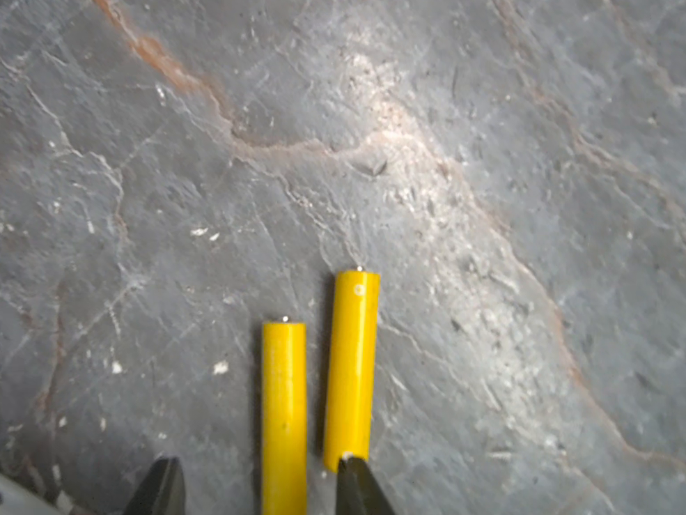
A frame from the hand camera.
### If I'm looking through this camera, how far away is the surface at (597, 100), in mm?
Around 138 millimetres.

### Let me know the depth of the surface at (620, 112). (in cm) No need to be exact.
Around 14 centimetres.

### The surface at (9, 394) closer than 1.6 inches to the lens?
No.

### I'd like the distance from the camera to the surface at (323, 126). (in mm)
Around 122 millimetres.

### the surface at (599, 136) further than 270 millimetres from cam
No.

